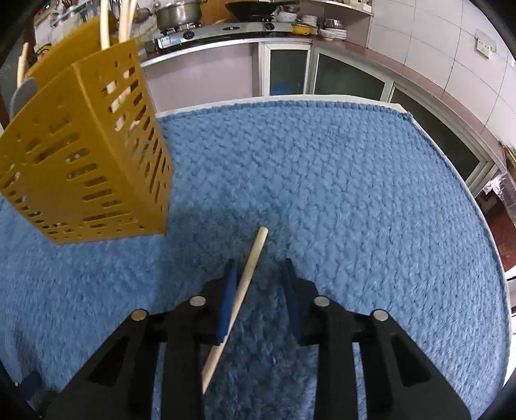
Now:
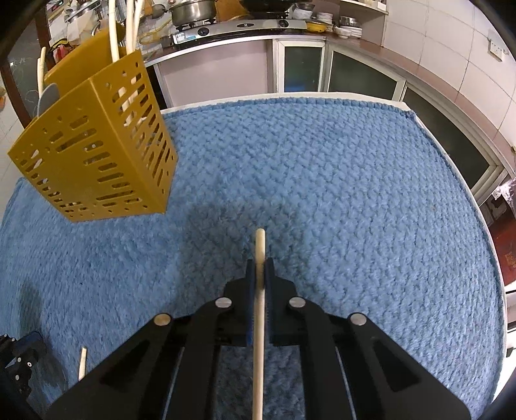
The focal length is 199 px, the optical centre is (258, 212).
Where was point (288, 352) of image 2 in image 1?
hidden
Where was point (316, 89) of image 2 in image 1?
[303, 93]
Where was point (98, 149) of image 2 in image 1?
[83, 159]
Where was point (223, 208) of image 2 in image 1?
[235, 225]
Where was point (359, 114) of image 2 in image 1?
[360, 118]
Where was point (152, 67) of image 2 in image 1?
hidden
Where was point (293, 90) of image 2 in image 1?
[280, 93]
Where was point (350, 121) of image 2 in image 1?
[353, 125]
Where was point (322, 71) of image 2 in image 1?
[308, 74]
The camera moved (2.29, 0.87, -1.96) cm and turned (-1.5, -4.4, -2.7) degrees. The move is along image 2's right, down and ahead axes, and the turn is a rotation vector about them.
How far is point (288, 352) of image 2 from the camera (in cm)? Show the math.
In image 1: hidden, so can't triangulate
Depth by eye: about 10.4 cm
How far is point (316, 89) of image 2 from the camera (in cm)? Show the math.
In image 1: (303, 93)
Lens distortion: too large to triangulate
Depth by eye: about 103.6 cm
